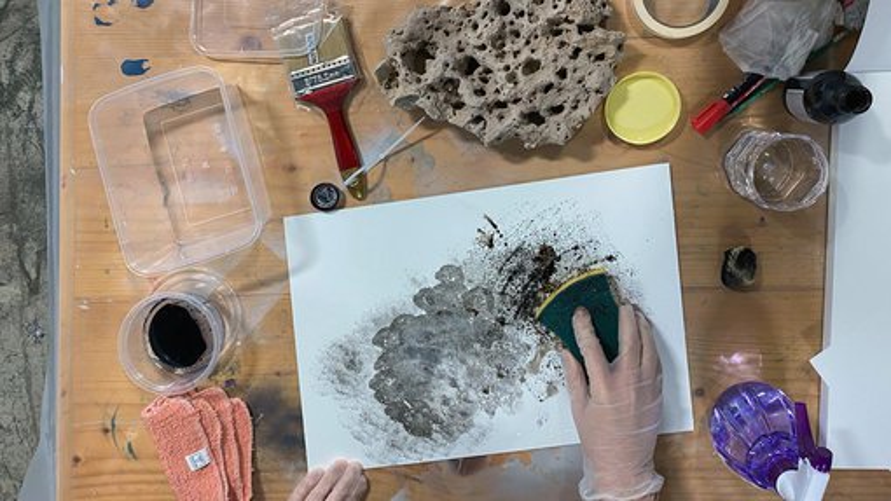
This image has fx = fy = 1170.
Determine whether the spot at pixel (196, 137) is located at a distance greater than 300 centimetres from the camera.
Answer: no
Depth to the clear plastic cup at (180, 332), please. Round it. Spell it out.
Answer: one hundred twenty-two centimetres
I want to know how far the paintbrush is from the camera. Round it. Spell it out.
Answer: one hundred twenty centimetres
